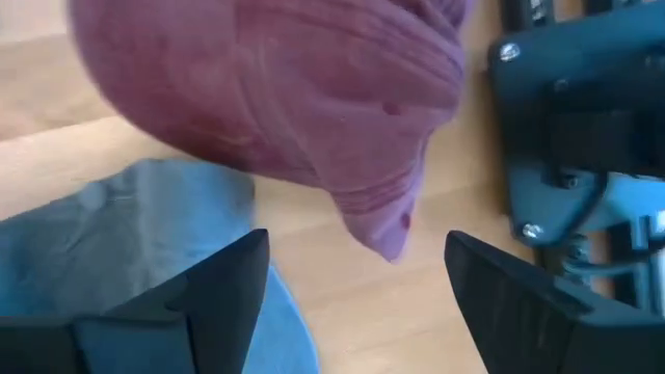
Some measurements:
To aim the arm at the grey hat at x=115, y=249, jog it 140 millimeters left and 49 millimeters down.
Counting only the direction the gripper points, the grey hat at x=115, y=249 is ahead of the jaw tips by 77 millimeters.
